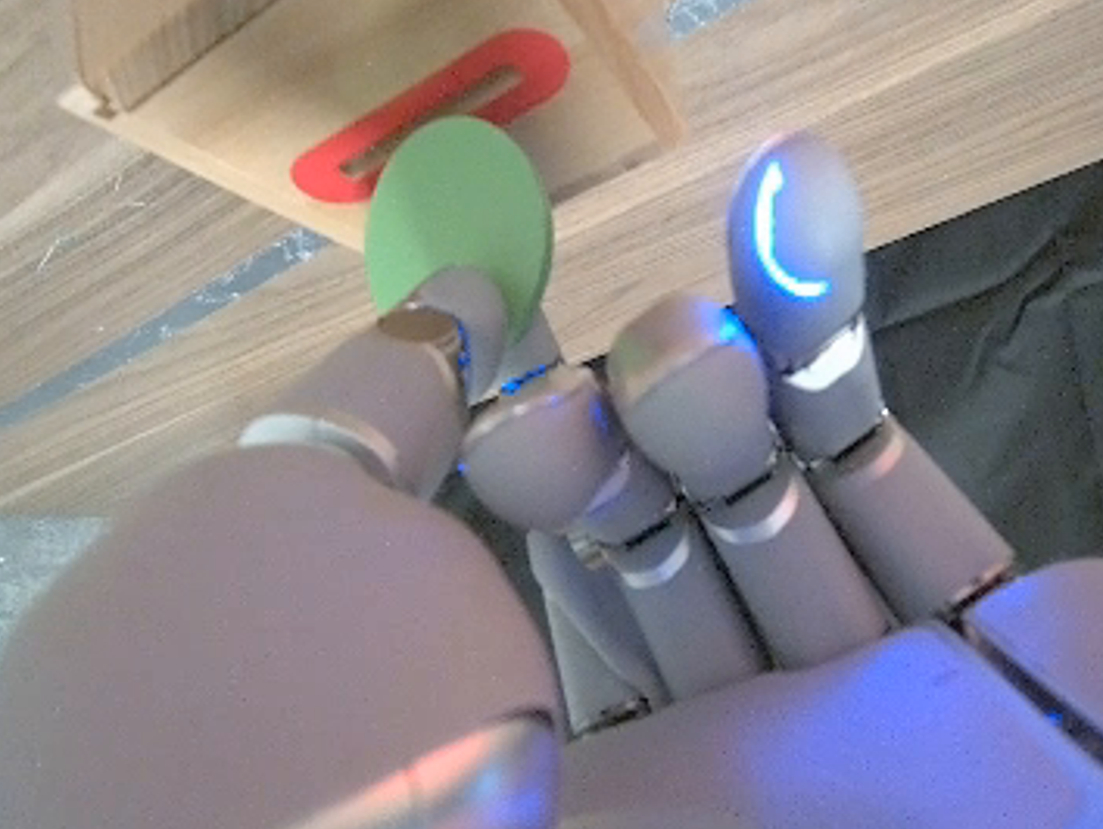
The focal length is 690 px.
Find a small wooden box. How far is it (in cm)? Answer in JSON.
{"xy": [272, 48], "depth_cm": 11.7}
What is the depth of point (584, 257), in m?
0.39
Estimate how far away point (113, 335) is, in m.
0.35
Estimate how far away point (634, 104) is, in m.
0.15
